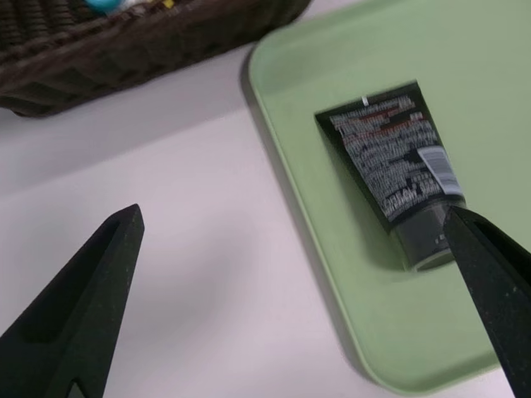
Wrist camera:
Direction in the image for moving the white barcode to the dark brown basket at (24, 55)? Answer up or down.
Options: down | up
up
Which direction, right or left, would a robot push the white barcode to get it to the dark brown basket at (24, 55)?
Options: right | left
left
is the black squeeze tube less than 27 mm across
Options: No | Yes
No
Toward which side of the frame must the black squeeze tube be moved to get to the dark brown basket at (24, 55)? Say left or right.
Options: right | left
left
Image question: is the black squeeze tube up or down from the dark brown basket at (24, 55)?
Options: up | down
down
